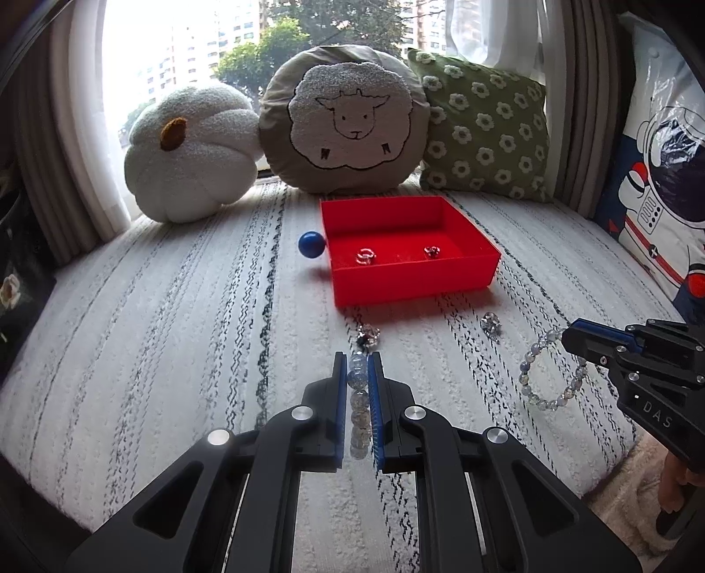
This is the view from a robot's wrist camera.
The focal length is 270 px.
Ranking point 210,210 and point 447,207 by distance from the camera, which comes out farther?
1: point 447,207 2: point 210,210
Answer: 2
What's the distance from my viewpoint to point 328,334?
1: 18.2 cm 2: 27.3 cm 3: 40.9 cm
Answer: 2
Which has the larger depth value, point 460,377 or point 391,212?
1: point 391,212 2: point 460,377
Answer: 1
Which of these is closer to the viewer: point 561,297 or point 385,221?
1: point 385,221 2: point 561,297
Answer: 2
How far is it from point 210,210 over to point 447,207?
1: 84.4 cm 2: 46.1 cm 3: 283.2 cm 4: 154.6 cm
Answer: 2
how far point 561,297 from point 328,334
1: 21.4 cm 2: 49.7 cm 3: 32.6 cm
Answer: 3
